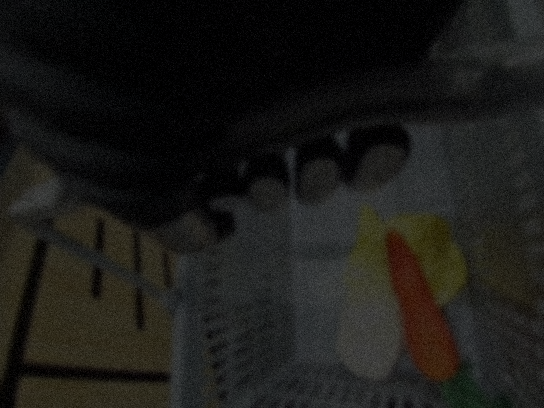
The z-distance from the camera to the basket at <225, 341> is 23.6 centimeters.
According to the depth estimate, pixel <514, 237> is 14.1 centimeters from the camera.
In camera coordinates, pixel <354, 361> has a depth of 25.2 centimeters.
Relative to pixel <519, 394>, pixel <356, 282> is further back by 11.3 centimeters.
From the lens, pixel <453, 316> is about 25.9 centimeters away.
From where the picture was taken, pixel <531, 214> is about 12.2 centimeters away.
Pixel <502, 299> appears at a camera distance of 16.7 centimeters.
